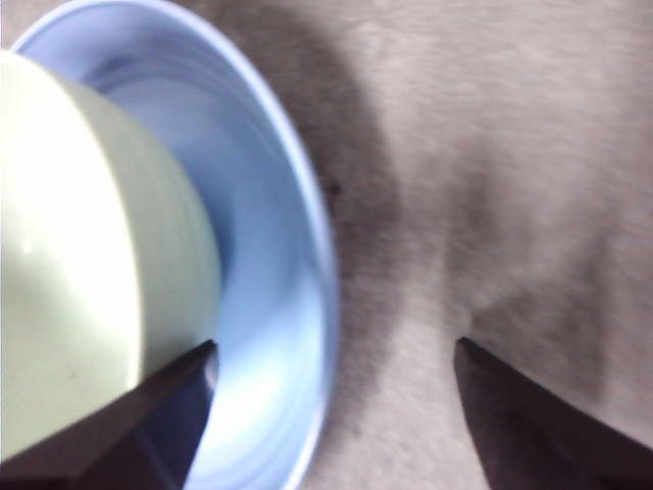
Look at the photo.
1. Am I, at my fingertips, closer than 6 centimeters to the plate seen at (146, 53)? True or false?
false
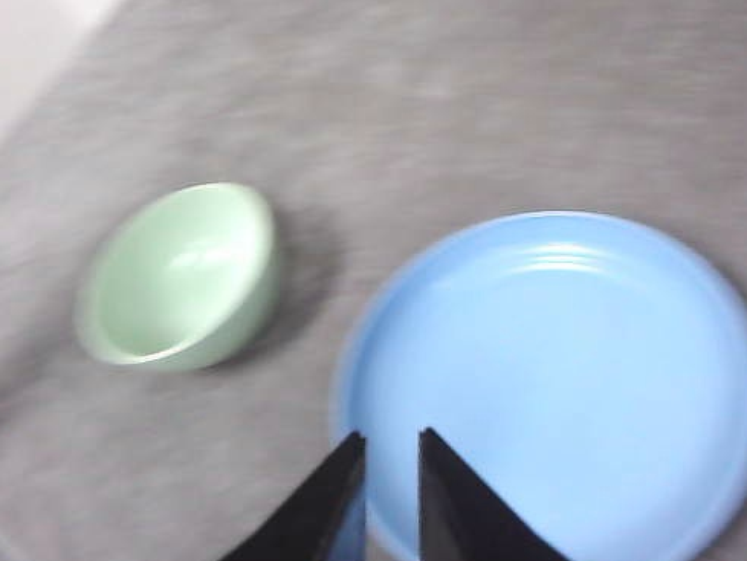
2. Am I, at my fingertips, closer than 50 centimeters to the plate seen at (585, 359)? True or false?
true
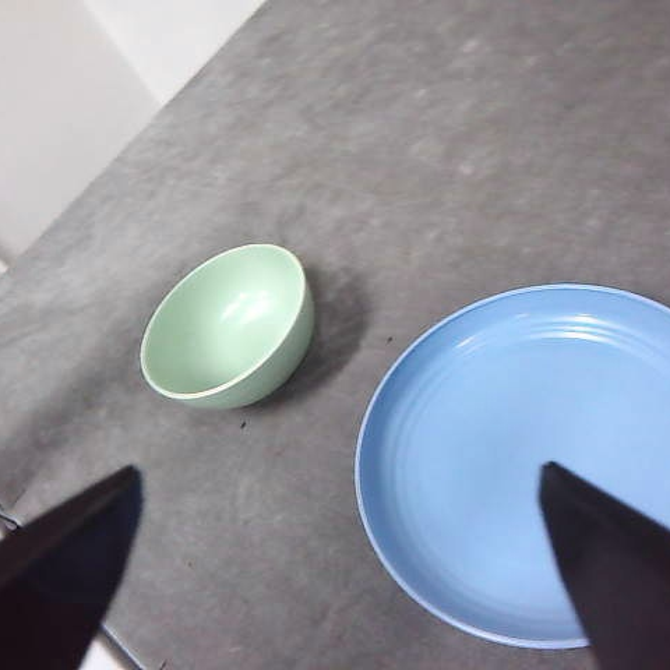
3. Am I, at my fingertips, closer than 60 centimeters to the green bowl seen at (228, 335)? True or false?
true
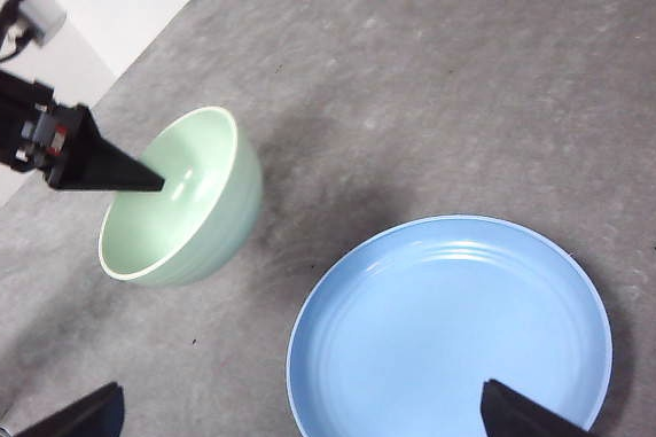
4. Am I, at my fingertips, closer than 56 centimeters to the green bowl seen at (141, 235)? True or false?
true
